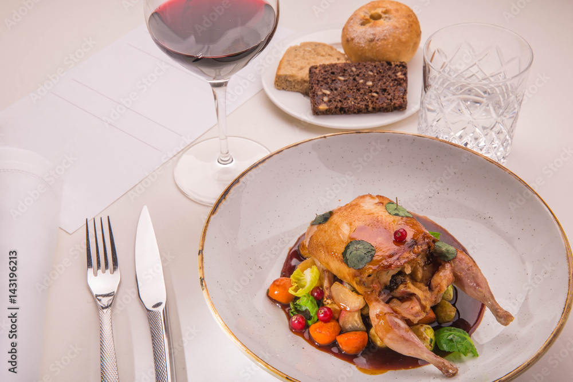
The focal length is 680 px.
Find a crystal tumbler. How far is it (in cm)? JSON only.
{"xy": [474, 87], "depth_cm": 53.9}
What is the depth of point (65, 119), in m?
0.612
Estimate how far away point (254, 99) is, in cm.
62.4
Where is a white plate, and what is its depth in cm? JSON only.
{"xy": [338, 121], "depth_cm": 58.5}
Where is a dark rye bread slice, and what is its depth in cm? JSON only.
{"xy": [357, 88], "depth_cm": 59.7}
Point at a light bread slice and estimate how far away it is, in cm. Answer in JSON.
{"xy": [302, 63], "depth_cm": 61.9}
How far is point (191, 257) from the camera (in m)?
0.508
